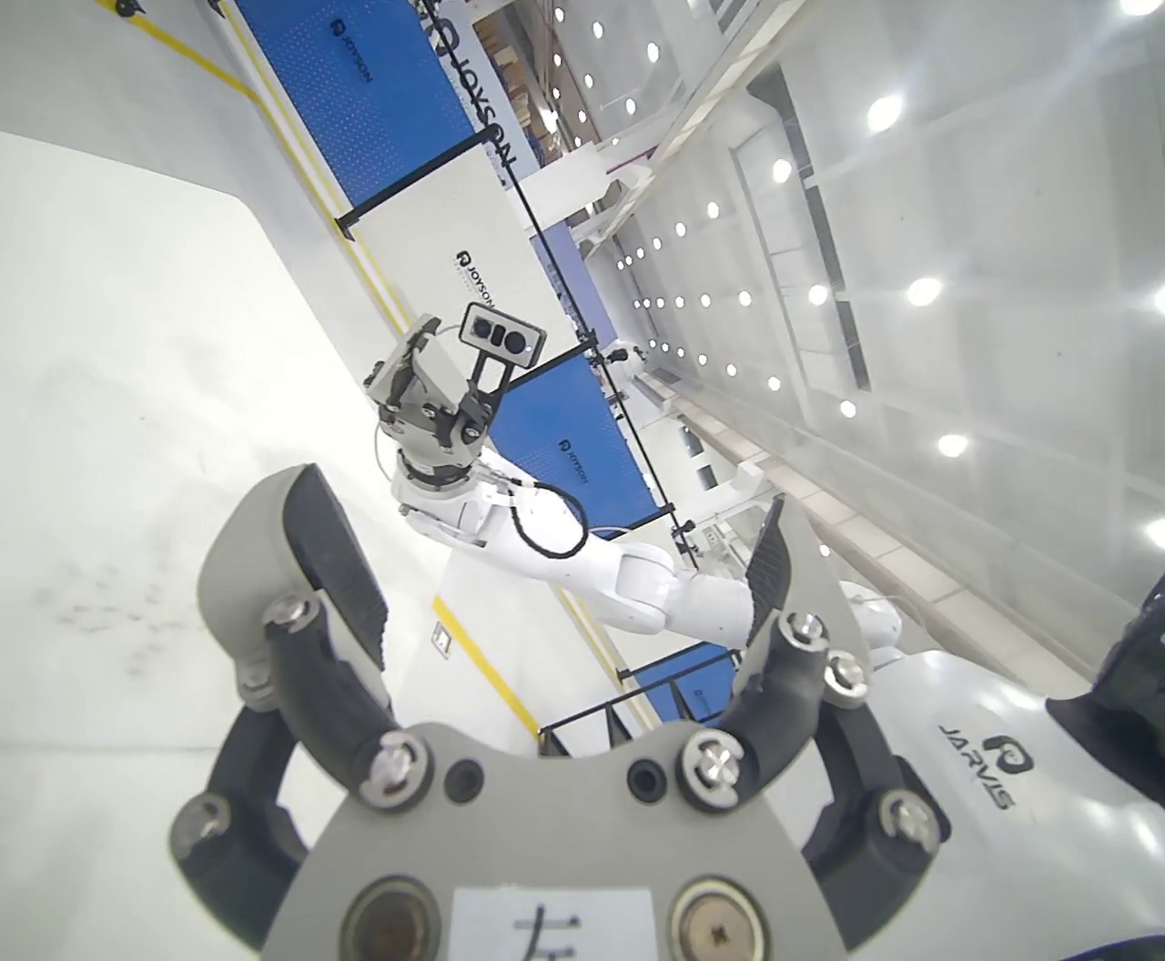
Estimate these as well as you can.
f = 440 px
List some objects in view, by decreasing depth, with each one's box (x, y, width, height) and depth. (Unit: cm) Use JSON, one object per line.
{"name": "ceiling light", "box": [937, 434, 32, 25], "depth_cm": 474.5}
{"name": "ceiling light", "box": [906, 278, 36, 29], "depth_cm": 432.1}
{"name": "ceiling light", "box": [867, 95, 36, 38], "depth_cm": 384.6}
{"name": "blue partition panel", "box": [491, 353, 166, 174], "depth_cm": 295.2}
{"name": "white partition panel", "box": [359, 147, 219, 227], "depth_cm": 265.3}
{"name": "blue partition panel", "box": [237, 0, 236, 207], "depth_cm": 228.3}

